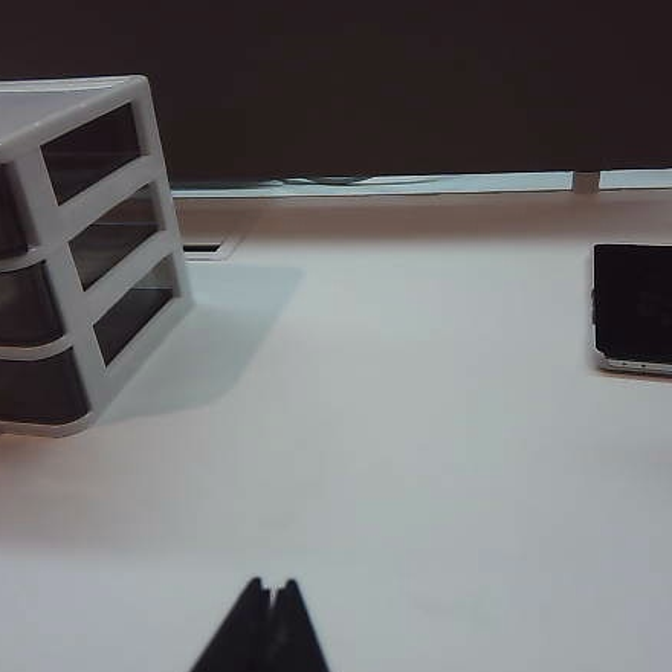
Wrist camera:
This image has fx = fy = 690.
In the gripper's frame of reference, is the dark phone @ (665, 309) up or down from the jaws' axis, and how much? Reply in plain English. The gripper's vertical error to the dark phone @ (665, 309), expressed in its own frame, is 12.4 cm down.
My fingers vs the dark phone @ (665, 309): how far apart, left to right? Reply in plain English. The sideways correction needed to align the end effector with the dark phone @ (665, 309) is 20.0 cm right.
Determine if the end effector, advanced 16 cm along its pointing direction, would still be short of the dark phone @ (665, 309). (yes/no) Yes
